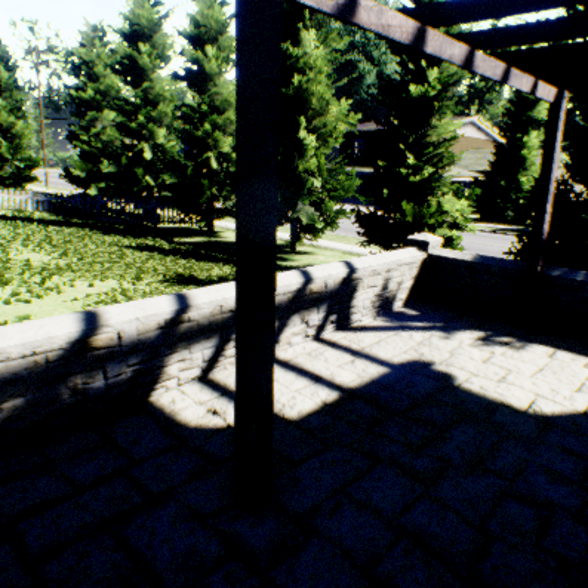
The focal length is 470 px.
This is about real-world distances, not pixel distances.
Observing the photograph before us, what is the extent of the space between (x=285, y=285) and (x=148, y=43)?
24023 mm

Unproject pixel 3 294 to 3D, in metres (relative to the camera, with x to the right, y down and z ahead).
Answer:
(-4.71, -0.03, 8.08)

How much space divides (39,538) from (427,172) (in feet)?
42.5

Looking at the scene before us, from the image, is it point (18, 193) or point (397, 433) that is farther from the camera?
point (18, 193)

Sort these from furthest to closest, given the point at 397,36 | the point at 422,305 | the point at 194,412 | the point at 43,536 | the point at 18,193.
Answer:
1. the point at 18,193
2. the point at 422,305
3. the point at 194,412
4. the point at 397,36
5. the point at 43,536

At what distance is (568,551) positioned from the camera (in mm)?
2639

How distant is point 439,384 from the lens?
4601 mm

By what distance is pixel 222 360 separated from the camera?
4.76m

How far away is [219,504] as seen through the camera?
9.87 feet

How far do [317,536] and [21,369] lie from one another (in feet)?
7.59

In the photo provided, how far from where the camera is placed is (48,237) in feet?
46.1

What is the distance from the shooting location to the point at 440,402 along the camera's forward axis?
4.26m

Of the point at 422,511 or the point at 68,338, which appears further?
the point at 68,338

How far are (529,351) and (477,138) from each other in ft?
171

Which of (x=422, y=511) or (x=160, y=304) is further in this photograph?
(x=160, y=304)

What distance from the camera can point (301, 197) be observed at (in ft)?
53.5

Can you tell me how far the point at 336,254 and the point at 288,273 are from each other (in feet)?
45.5

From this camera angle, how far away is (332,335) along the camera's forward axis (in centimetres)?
583

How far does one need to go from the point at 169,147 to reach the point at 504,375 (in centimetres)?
2268

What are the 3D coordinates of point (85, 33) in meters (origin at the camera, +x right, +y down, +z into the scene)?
(-11.78, -14.86, 26.95)

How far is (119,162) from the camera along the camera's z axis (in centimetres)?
2469

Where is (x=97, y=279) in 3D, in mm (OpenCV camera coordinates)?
(-3861, -322, 9652)

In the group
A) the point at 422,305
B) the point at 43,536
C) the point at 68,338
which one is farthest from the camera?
the point at 422,305
